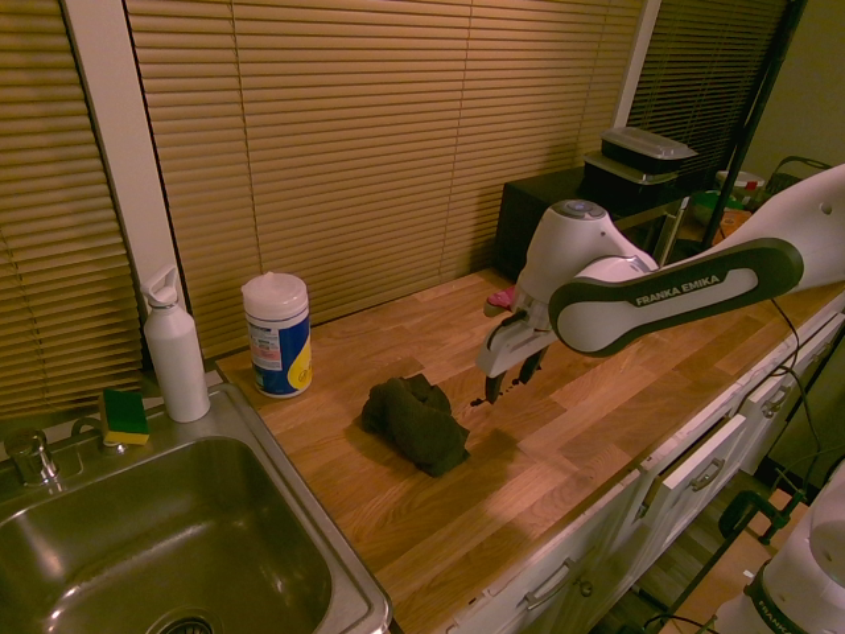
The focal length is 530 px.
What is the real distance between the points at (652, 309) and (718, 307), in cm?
6.1
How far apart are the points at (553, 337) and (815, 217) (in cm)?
40.3
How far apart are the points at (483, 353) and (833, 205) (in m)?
0.43
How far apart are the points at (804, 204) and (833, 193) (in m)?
0.02
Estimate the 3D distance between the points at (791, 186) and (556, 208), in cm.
25.0
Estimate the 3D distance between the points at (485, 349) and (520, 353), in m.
0.06
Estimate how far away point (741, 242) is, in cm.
51.3
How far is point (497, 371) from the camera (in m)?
0.77
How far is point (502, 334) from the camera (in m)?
0.74
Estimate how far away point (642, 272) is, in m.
0.65
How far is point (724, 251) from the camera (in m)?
0.52
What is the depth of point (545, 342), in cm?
82.7
